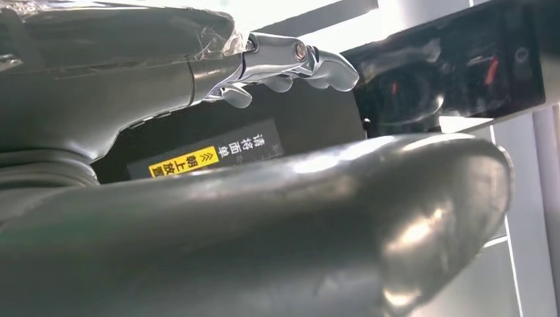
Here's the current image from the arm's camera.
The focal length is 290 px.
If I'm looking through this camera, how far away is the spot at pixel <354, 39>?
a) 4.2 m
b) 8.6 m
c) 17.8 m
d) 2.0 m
d
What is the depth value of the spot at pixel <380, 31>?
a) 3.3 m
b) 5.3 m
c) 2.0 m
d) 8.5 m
c
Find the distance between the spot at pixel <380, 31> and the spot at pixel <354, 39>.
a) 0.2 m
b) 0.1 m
a
